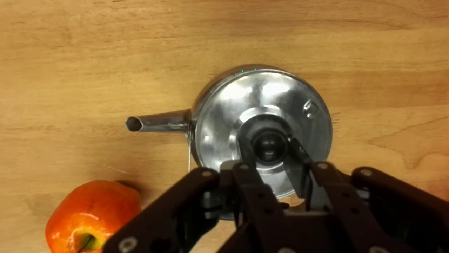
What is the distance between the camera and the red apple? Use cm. Approximately 20.9 cm.
